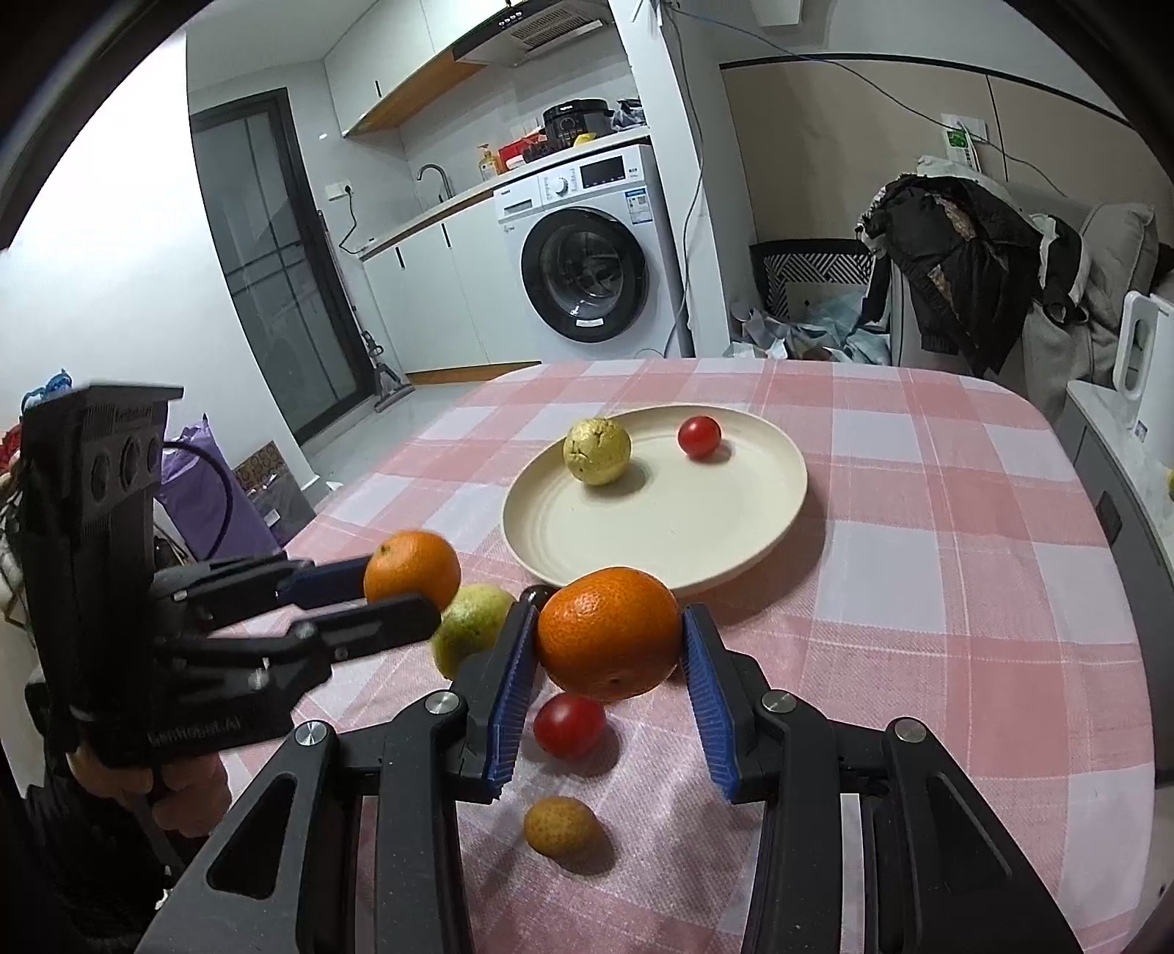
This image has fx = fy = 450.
Reading the picture downward from its upper edge, which comes last, the red tomato located at (569,726) or the yellow-green fruit located at (596,448)? The red tomato.
Suppose someone stood far beyond both objects, looking straight back toward the camera. Which would be farther from them, the red tomato located at (569,726) or the yellow-green fruit located at (596,448)? The red tomato.
